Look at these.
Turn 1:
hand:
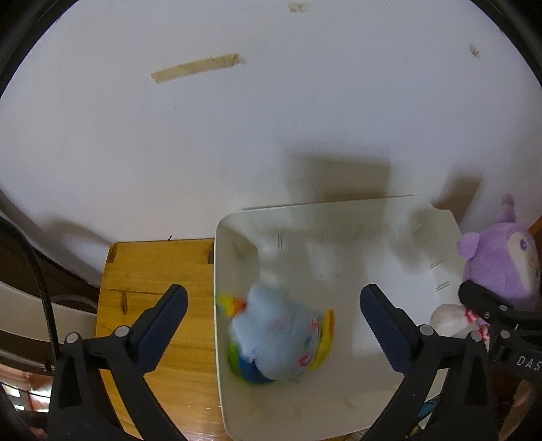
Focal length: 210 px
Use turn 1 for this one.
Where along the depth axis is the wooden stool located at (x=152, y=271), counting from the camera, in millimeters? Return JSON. {"result_mm": 297}
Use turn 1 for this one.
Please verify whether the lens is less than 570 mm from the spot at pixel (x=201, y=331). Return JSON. {"result": true}
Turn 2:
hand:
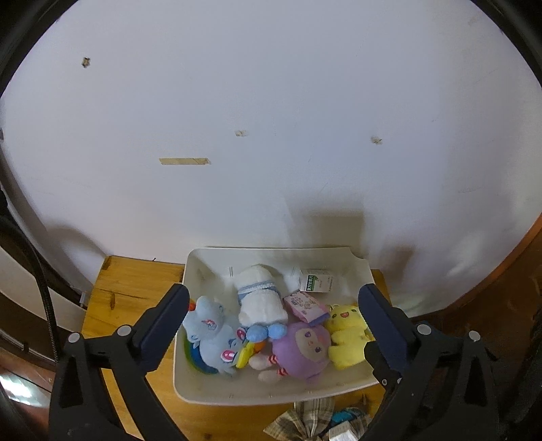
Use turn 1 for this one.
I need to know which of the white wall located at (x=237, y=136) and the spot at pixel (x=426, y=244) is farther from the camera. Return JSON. {"result": "spot at pixel (x=426, y=244)"}
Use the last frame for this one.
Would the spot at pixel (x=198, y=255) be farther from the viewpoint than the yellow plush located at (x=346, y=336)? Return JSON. {"result": true}
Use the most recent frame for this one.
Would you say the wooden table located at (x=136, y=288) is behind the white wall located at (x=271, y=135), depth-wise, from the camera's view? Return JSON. {"result": true}
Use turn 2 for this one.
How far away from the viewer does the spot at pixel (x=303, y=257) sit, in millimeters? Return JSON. {"result_mm": 359}
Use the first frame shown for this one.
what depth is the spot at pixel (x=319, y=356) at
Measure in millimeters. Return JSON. {"result_mm": 196}
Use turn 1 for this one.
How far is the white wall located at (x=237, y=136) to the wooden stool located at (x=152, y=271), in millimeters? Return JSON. {"result_mm": 256}
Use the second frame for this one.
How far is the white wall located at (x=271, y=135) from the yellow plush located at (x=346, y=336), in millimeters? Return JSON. {"result_mm": 292}
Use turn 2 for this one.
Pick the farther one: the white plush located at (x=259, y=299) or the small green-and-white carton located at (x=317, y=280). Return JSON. {"result": "small green-and-white carton"}
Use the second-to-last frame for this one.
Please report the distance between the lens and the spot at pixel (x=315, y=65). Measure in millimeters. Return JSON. {"result_mm": 125}
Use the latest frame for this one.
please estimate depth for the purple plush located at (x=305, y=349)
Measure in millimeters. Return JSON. {"result_mm": 250}
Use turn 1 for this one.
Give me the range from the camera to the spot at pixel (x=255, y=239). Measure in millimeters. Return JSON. {"result_mm": 303}
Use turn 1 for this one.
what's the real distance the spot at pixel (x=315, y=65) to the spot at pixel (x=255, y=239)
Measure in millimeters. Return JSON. {"result_mm": 238}
